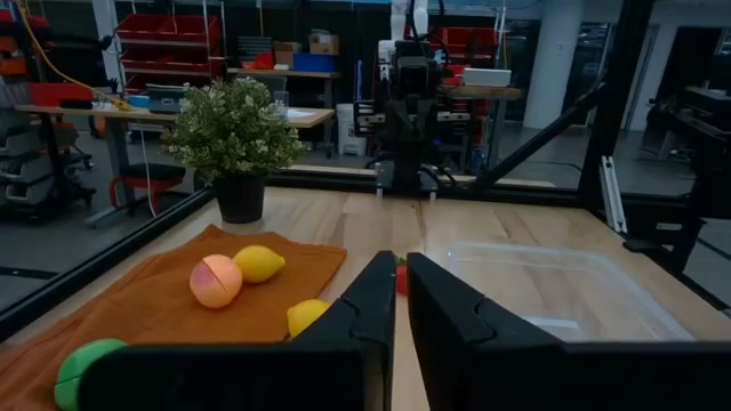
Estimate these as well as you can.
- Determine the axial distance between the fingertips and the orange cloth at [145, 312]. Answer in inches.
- 7.9 inches.
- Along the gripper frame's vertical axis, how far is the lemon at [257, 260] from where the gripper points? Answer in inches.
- Down by 5.7 inches.
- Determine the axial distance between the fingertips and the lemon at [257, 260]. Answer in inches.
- 11.0 inches.
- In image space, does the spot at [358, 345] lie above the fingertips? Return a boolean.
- False.
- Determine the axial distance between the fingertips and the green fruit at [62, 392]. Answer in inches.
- 3.6 inches.
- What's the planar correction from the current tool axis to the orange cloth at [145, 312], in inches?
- Left by 8.9 inches, then down by 6.2 inches.
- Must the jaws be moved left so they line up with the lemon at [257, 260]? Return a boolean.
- True
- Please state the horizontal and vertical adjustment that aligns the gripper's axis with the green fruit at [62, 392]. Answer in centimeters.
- Left by 21.6 centimeters, then down by 14.5 centimeters.
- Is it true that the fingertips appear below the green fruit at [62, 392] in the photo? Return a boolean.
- False.
